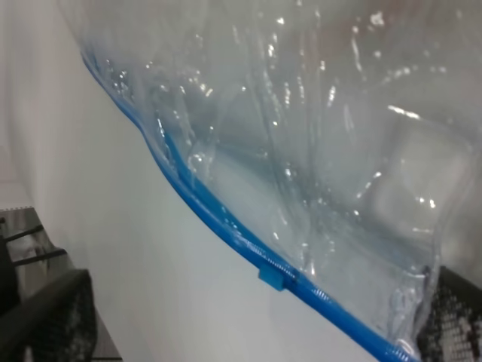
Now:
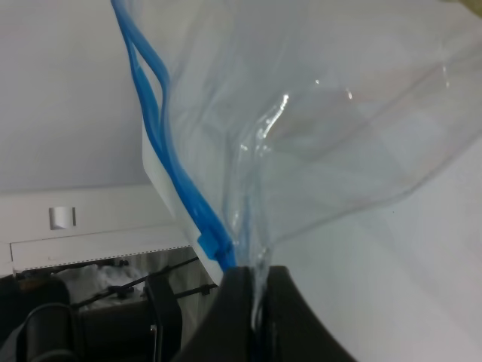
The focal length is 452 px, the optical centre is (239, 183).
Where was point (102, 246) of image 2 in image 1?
out of view
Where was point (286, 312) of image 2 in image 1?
on the gripper
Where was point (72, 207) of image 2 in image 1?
out of view
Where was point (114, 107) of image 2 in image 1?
out of view
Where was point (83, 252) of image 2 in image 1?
out of view
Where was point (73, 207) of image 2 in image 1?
out of view
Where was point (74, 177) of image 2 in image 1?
out of view
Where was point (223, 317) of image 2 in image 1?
on the gripper
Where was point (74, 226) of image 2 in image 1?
out of view
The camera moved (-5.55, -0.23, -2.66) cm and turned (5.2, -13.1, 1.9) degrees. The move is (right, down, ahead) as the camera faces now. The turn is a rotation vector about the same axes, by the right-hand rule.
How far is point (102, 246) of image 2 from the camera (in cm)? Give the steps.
Same point in image 1: out of view, so can't triangulate
Depth by eye ≈ 167.6 cm
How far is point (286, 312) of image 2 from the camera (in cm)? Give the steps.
Same point in image 1: it moves with the camera, so can't triangulate
Depth by eye ≈ 9.2 cm
